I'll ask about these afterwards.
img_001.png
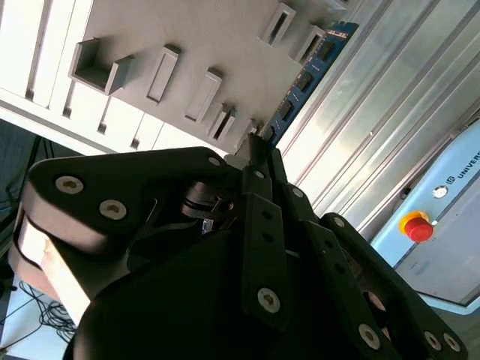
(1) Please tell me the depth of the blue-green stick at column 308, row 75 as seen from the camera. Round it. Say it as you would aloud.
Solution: Fifteen centimetres.
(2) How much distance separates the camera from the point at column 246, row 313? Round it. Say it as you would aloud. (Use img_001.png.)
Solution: Six centimetres.
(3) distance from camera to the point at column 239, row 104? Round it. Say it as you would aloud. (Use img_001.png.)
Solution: Thirty-two centimetres.
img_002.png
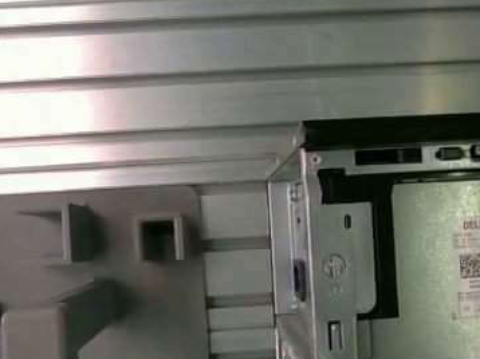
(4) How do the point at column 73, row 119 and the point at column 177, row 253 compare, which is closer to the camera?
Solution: The point at column 177, row 253.
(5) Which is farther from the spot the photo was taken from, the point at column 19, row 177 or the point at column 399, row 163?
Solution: The point at column 19, row 177.
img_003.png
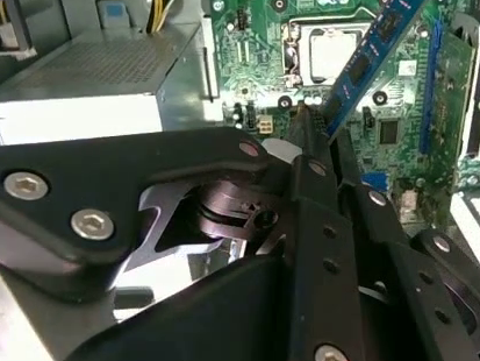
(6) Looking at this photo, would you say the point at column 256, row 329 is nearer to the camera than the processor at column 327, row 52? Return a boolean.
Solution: True
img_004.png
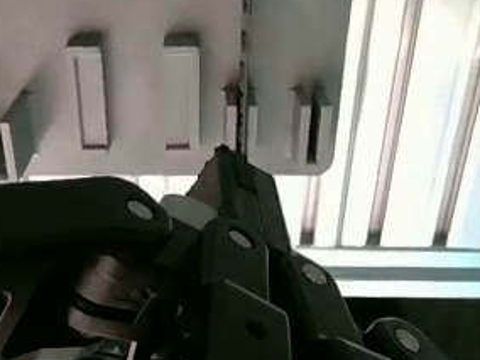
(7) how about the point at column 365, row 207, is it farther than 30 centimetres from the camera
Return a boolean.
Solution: True
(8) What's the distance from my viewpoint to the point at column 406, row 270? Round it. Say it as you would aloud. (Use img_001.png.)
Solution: Forty-one centimetres.
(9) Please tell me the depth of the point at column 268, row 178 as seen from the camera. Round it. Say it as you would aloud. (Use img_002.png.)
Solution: Thirty-five centimetres.
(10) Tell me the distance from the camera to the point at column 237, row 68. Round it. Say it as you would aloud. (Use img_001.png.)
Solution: Thirty centimetres.
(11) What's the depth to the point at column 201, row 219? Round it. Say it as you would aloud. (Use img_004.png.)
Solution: Fourteen centimetres.
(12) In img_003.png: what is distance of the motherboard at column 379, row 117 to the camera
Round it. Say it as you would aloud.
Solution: Thirty-six centimetres.
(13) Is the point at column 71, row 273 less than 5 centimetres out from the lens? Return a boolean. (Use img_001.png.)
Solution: False
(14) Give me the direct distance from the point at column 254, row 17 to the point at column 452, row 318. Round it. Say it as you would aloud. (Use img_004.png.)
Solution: One hundred twenty-four centimetres.
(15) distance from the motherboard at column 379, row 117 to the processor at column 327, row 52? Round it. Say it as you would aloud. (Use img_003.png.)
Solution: Seven centimetres.
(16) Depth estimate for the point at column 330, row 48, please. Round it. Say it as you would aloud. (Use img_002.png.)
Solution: Thirty-nine centimetres.
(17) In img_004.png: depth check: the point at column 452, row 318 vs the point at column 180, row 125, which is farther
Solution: The point at column 452, row 318.
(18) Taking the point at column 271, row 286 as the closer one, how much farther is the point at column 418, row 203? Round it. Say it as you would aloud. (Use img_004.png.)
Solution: Twenty-six centimetres.
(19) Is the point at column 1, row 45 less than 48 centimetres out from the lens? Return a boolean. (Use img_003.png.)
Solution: True
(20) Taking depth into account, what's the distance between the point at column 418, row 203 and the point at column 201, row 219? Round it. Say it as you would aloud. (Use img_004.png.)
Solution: Twenty-eight centimetres.
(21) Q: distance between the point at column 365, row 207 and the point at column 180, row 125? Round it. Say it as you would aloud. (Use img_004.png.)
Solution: Twelve centimetres.
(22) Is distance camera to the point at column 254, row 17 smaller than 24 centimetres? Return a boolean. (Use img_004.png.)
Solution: False
